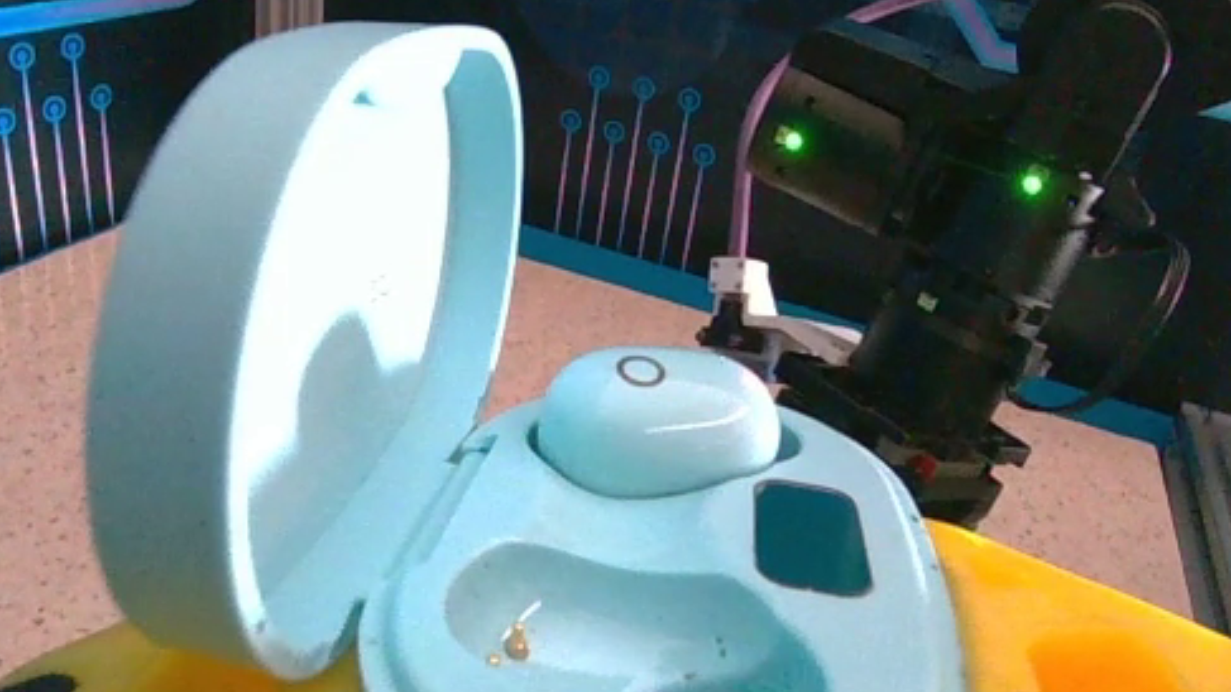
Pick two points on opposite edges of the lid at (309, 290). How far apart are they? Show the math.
Real size ≈ 4.8 cm
Endpoints: (222, 655), (373, 24)
Size in the image = √((373 - 222)² + (655 - 24)²) = 649 px
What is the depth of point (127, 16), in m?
0.680
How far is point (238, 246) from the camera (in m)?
0.063
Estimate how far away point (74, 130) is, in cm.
66.4
